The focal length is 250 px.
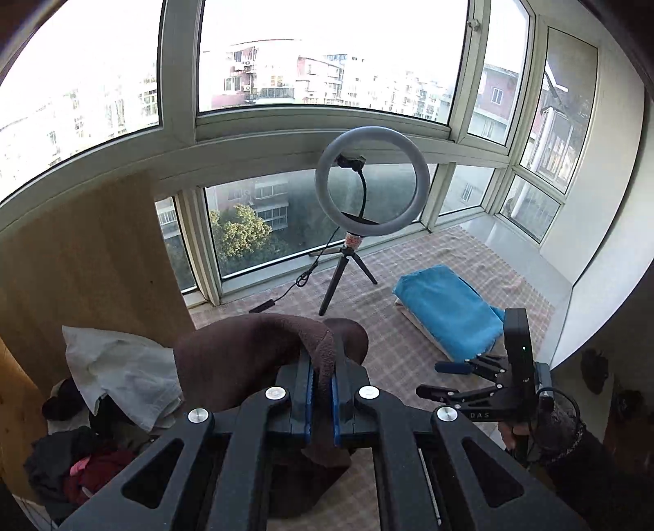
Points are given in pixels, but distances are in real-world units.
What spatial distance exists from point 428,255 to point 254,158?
0.677m

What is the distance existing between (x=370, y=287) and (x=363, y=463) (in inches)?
17.91

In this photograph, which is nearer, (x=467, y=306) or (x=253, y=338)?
(x=253, y=338)

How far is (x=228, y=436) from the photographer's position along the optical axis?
0.206 ft

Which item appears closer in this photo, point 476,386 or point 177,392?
point 177,392

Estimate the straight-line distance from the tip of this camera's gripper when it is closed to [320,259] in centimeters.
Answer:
60.0

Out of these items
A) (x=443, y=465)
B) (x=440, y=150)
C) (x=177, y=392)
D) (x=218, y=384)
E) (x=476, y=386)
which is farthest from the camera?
(x=440, y=150)

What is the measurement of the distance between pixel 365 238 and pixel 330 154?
0.434 m

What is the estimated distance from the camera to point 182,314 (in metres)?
0.448

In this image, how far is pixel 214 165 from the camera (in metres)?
0.378

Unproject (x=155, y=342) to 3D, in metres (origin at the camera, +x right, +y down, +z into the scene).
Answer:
(-0.326, 0.131, 0.393)

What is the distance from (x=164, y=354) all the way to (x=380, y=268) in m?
0.619

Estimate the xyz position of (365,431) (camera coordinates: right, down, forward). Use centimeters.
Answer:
(1.3, 4.9, 6.6)

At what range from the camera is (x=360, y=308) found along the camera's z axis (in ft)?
2.067

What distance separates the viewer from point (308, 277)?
2.231 ft

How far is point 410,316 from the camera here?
63.6cm

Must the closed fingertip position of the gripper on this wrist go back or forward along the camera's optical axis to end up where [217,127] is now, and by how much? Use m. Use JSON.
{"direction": "forward", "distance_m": 0.220}

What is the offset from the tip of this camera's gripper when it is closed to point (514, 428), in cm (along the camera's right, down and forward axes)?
(23.6, 15.6, 7.0)

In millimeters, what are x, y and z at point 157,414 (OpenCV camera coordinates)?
(-309, 258, 336)

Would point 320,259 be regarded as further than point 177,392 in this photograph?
Yes

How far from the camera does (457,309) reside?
1.941 ft

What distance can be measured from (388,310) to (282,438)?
603 millimetres

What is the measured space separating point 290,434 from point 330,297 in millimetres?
545

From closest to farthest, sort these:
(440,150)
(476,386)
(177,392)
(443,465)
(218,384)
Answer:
(443,465)
(218,384)
(177,392)
(476,386)
(440,150)

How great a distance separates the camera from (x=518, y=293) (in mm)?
788

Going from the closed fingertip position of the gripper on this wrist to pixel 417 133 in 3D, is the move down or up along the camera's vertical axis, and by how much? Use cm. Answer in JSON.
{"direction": "up", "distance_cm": 46.1}

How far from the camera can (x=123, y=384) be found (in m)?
0.301
